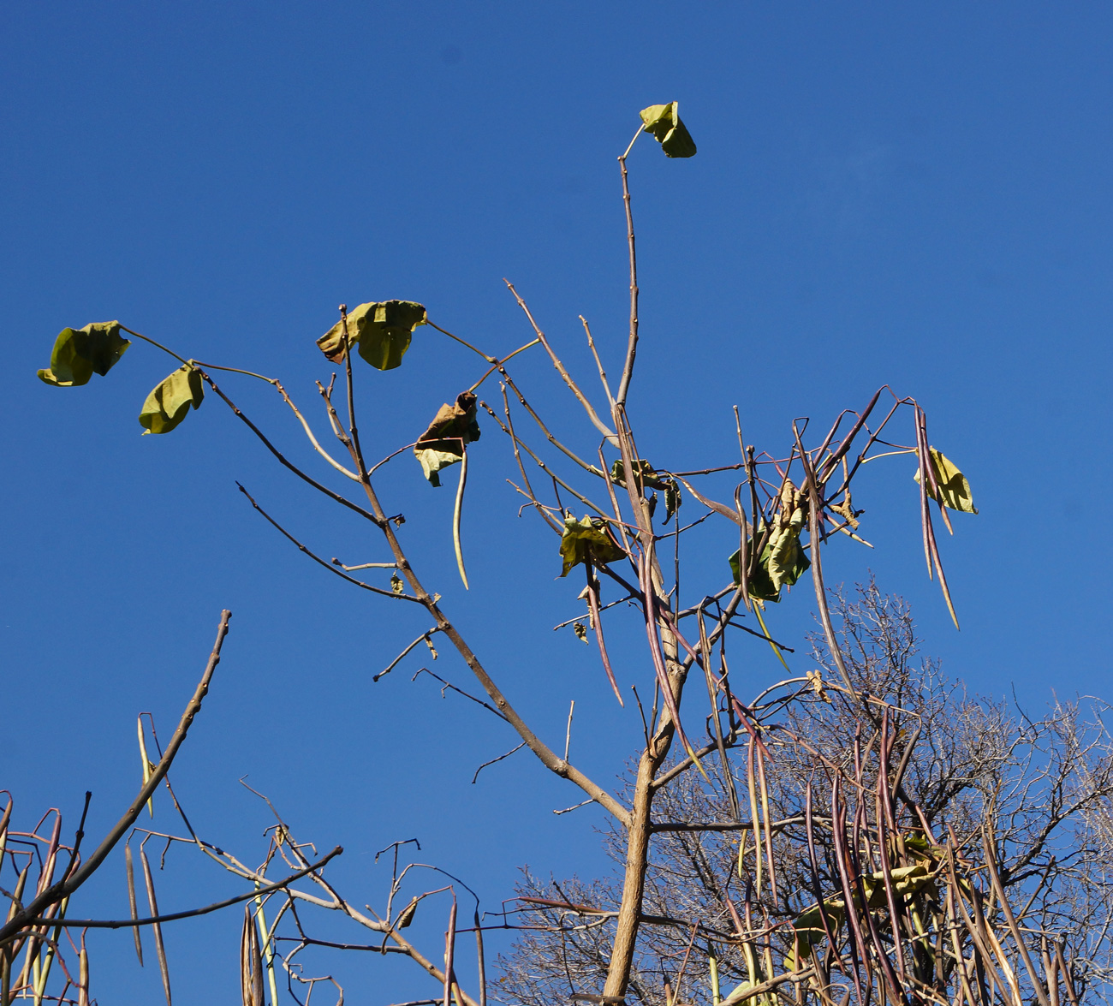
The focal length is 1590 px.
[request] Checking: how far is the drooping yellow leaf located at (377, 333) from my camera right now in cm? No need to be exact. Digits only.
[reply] 271
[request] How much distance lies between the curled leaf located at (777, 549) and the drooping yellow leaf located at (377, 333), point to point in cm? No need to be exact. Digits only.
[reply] 79
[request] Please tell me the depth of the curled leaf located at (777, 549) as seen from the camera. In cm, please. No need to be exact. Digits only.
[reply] 243
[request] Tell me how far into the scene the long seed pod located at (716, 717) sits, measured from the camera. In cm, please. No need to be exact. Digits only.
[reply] 216
